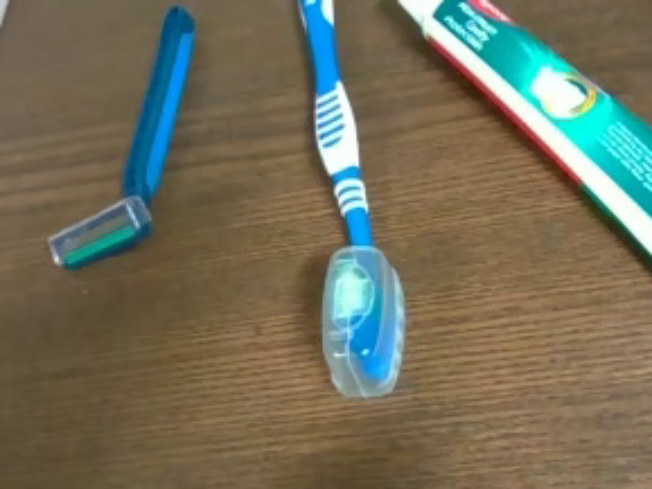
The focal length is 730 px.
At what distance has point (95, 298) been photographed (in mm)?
232

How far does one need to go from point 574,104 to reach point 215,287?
0.391 ft

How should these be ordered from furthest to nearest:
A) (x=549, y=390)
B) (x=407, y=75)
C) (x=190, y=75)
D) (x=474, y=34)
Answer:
(x=190, y=75) > (x=407, y=75) > (x=474, y=34) > (x=549, y=390)

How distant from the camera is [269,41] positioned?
285mm

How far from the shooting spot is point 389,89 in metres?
0.259

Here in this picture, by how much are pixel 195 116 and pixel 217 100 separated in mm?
11

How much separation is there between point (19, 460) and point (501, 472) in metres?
0.135

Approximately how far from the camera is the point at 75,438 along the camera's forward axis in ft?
0.672

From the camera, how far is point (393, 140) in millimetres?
246

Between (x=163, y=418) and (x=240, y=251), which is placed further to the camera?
(x=240, y=251)

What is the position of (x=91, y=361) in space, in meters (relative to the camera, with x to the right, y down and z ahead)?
(-0.072, 0.036, 0.219)

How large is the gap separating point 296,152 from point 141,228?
58mm

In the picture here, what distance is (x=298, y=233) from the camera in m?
0.232

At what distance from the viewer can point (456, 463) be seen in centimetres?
18.2

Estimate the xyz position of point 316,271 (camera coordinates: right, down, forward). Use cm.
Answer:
(-0.3, 0.8, 22.2)

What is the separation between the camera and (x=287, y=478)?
7.37 inches

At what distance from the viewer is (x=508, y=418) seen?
0.186m

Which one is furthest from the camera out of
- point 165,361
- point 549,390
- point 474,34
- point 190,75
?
point 190,75

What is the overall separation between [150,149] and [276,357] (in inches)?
3.58

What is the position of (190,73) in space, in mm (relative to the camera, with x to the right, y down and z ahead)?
(-52, -65, 284)

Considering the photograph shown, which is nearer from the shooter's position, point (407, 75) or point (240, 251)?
point (240, 251)

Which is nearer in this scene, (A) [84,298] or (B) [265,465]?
(B) [265,465]
